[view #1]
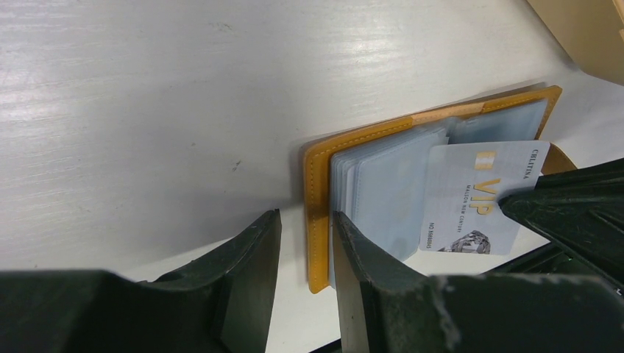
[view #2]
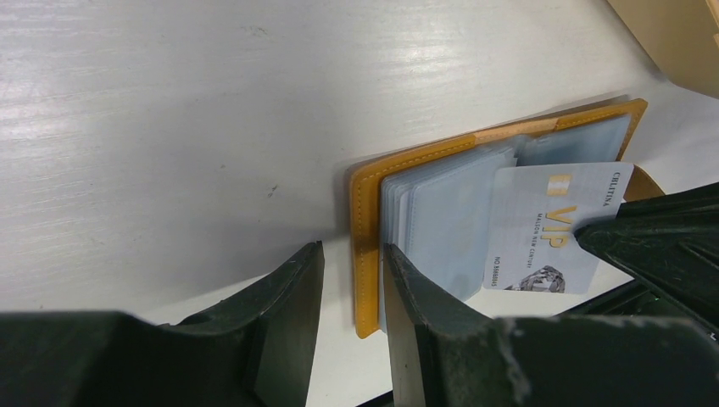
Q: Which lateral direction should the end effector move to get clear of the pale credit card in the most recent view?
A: left
